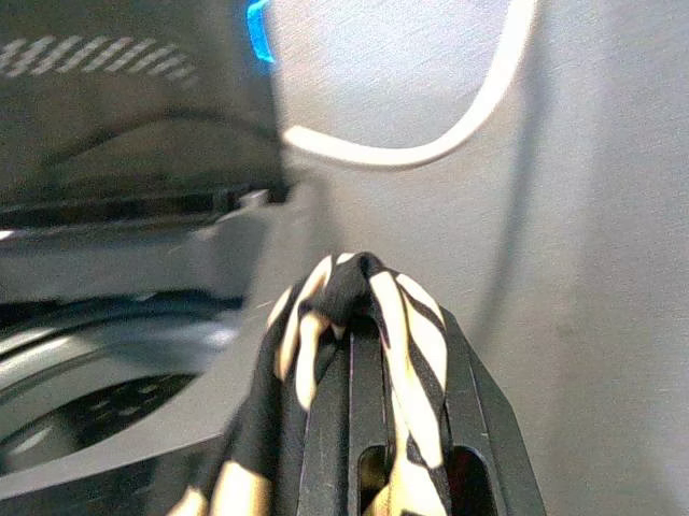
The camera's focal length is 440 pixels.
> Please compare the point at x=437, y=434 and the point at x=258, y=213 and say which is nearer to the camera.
The point at x=437, y=434.
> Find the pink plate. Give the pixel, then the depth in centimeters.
No pink plate in view.
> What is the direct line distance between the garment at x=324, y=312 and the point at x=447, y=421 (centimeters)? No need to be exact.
Approximately 3 centimeters.
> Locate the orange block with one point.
Not found.
